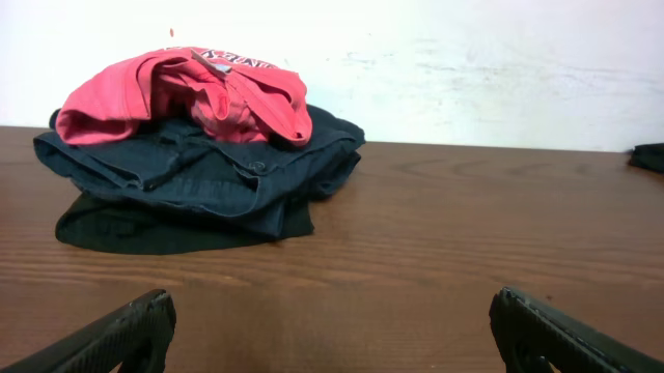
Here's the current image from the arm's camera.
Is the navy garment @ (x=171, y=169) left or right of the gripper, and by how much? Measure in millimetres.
left by 144 millimetres
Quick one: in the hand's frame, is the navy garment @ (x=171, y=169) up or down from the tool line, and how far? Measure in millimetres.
down by 44 millimetres
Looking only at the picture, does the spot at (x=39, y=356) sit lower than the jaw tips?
yes
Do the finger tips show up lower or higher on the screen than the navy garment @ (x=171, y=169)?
lower
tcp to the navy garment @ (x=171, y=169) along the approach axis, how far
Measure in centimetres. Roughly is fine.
approximately 20 centimetres
